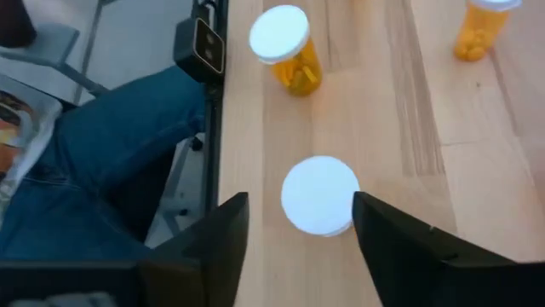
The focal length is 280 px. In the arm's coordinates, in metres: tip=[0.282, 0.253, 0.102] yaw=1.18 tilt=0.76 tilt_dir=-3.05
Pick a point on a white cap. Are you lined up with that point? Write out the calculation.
White cap: pixel (320, 186)
Where the gripper would land, going straight down: (327, 212)
Offset right in the image: about -0.004 m
Offset up in the image: about 0.015 m
Image right, in the arm's axes = (cos(yaw), sin(yaw)) = (cos(1.18), sin(1.18)) = (0.381, 0.925)
Image up, in the arm's axes = (-sin(yaw), cos(yaw)) = (-0.925, 0.381)
Move = offset right * image right + offset up * image up = -0.004 * (0.381, 0.925) + 0.015 * (-0.925, 0.381) = (-0.015, 0.002) m
New position = tip + move = (0.282, 0.253) + (-0.015, 0.002) = (0.267, 0.255) m
Distance to move = sqrt((-0.015)^2 + 0.002^2) = 0.015 m
Lined up (within 0.02 m)? 0.015 < 0.02, so yes
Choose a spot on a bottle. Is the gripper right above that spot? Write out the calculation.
Bottle: pixel (281, 39)
Where the gripper would land, going straight down: (327, 212)
Offset right in the image: about -0.027 m
Offset up in the image: about 0.121 m
Image right, in the arm's axes = (cos(yaw), sin(yaw)) = (cos(1.18), sin(1.18)) = (0.381, 0.925)
Image up, in the arm's axes = (-sin(yaw), cos(yaw)) = (-0.925, 0.381)
Move = offset right * image right + offset up * image up = -0.027 * (0.381, 0.925) + 0.121 * (-0.925, 0.381) = (-0.122, 0.021) m
New position = tip + move = (0.282, 0.253) + (-0.122, 0.021) = (0.160, 0.274) m
Distance to move = sqrt((-0.122)^2 + 0.021^2) = 0.124 m
Lined up (within 0.02 m)? 0.124 >= 0.02, so no
